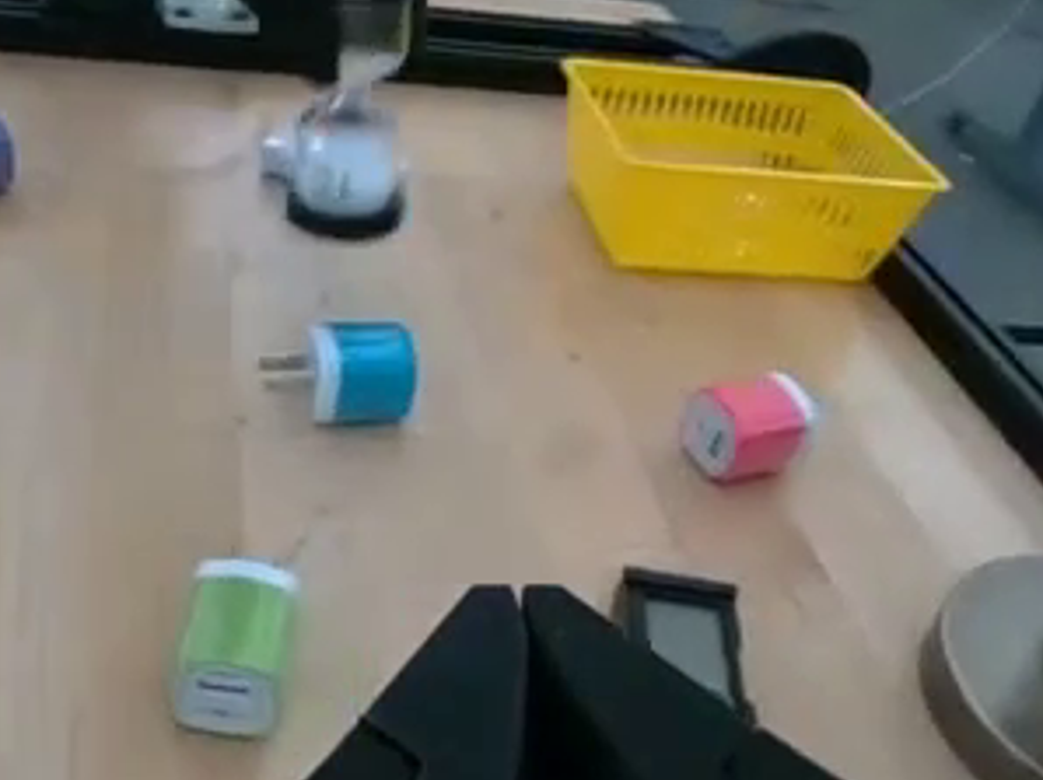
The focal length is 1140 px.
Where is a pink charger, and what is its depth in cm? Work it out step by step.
Position in the image: (743, 431)
Edges: (682, 444), (815, 413)
Size in pixels = √((815 - 682)² + (444 - 413)²) = 137 px
Real size ≈ 4.6 cm
Depth = focal length · real size / size in pixels = 1140 · 4.6 / 137 = 38.3 cm
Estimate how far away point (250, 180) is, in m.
0.524
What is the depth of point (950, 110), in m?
3.076
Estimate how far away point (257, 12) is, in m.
0.363
